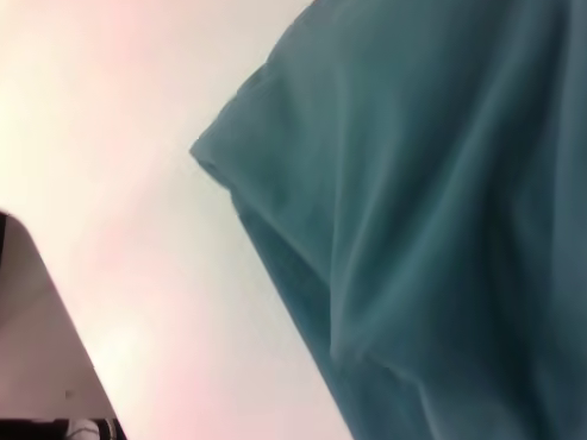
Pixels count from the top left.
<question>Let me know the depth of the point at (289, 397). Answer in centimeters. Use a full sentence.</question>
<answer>Looking through the camera, the point at (289, 397) is about 32.3 cm away.</answer>
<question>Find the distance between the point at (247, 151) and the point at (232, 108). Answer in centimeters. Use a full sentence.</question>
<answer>The distance separating the point at (247, 151) and the point at (232, 108) is roughly 3.0 cm.</answer>
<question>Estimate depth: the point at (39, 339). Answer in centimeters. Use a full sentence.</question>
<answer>Along the camera's viewing axis, the point at (39, 339) is 74.5 cm out.</answer>
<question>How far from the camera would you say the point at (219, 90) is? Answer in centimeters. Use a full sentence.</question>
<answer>The distance between the lens and the point at (219, 90) is 38.0 cm.</answer>
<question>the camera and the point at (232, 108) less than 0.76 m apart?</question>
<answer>Yes.</answer>
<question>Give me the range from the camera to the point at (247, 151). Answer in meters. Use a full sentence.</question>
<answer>The point at (247, 151) has a depth from the camera of 0.348 m.</answer>
